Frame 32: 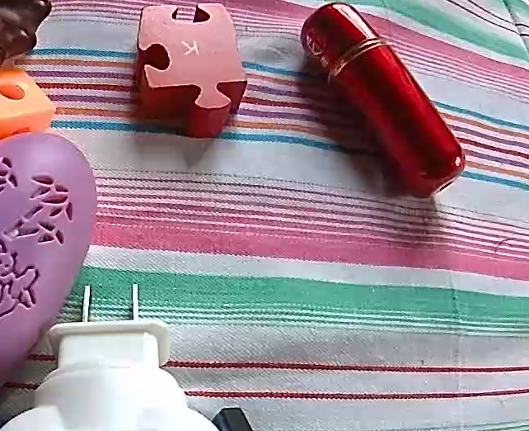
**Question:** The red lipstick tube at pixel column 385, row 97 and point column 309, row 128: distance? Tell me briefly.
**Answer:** They're about 1.1 inches apart.

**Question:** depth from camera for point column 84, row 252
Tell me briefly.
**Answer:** It's 4.3 inches away.

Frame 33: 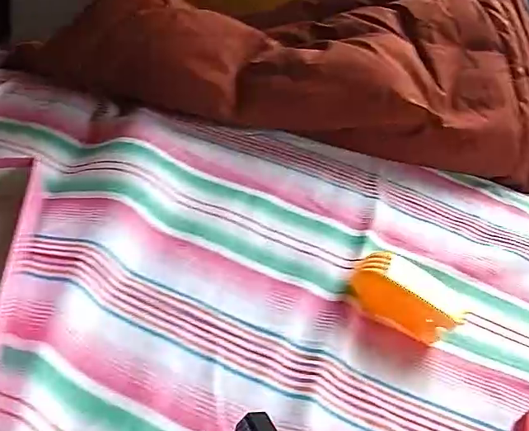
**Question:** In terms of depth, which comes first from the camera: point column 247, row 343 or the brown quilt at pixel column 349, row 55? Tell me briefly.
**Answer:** Pretty sure it's point column 247, row 343.

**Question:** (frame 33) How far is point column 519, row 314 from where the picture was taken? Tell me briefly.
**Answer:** Roughly 12.3 inches from the viewpoint.

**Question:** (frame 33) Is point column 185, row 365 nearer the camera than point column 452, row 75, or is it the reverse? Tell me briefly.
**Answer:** Should be point column 185, row 365.

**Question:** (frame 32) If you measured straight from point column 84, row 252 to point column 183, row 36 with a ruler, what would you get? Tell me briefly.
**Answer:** ~3.0 inches

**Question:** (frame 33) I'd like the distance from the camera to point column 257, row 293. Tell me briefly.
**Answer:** 11.0 inches or so.

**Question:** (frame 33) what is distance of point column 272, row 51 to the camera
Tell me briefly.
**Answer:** About 16.1 inches from the camera.

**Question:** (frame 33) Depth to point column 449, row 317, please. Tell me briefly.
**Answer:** Estimated at 10.3 inches.

